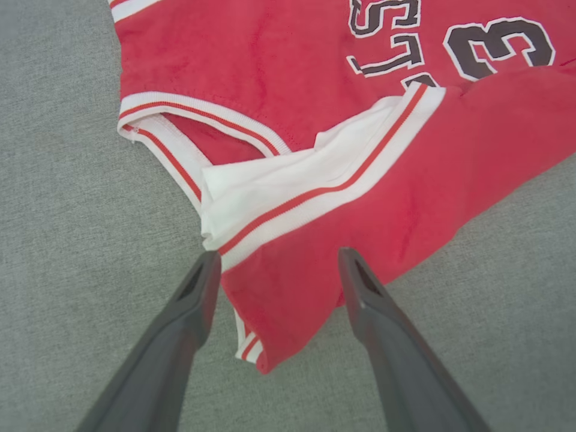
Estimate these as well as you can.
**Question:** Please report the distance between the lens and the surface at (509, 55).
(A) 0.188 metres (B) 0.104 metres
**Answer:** (A)

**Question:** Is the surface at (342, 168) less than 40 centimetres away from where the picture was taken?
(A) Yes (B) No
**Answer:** (A)

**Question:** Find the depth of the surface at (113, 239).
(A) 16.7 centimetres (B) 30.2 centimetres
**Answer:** (A)

